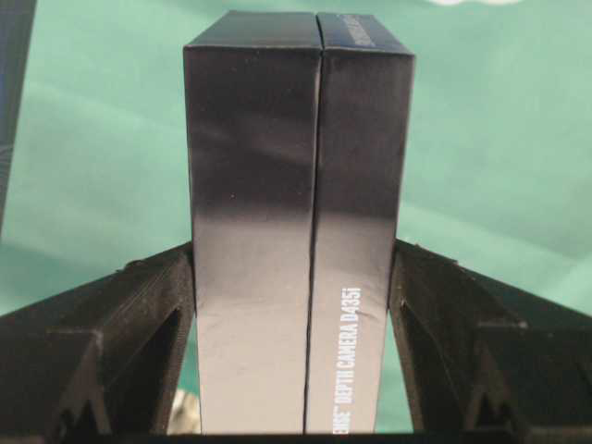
Q: Can you see whether point (456,216) or point (411,276) is farther from the camera?
a. point (456,216) b. point (411,276)
A: a
Q: Point (455,232) further away than point (409,277)?
a. Yes b. No
A: a
Q: how about point (386,56), is it farther than 5cm from the camera
a. Yes b. No
A: a
Q: What depth does the camera see point (245,106) at?
a. 34.0cm b. 11.7cm c. 20.0cm
A: b
